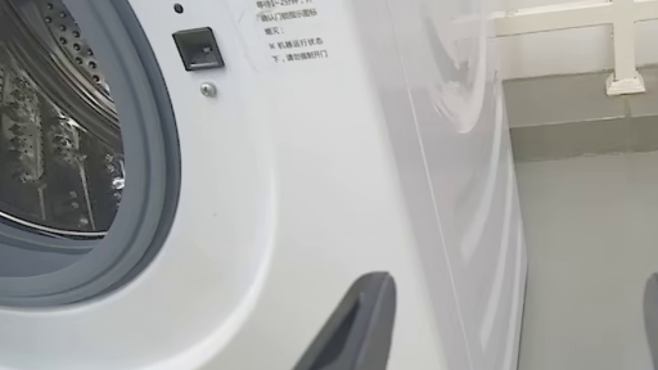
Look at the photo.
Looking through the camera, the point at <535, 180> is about 100.7 centimeters away.
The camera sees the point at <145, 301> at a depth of 48.6 centimeters.
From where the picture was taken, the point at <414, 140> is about 37.8 centimeters away.
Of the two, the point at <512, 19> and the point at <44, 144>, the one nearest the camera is the point at <44, 144>.
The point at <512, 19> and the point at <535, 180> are 28.2 centimeters apart.
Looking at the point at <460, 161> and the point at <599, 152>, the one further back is the point at <599, 152>.
